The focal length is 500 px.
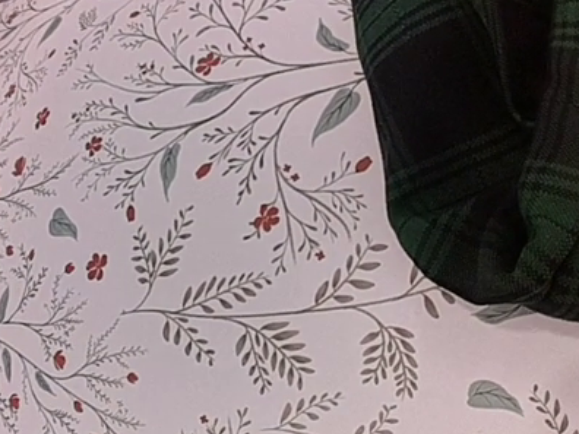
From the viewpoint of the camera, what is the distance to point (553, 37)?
0.479 ft

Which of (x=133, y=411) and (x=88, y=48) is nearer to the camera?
(x=133, y=411)

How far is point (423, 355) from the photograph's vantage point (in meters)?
0.186

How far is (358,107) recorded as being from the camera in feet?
0.753

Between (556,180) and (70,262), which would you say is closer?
(556,180)

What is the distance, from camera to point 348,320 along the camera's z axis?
0.202 metres

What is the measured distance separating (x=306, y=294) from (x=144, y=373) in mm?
94

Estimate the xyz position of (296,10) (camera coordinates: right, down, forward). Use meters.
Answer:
(0.005, -0.115, 0.263)

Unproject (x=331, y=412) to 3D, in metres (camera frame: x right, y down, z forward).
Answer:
(0.018, 0.080, 0.193)

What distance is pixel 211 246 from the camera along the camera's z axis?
240mm

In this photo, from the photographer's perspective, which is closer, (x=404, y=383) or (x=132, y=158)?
(x=404, y=383)

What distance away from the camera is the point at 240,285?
0.744ft

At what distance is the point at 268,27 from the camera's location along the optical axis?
0.876ft

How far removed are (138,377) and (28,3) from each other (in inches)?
15.02

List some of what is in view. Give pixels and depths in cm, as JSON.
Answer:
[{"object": "tartan garment", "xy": [549, 105], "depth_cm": 13.9}]

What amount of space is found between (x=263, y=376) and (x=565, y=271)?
0.134m

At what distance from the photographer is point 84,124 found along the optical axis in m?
0.308

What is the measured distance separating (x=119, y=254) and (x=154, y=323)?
47 millimetres
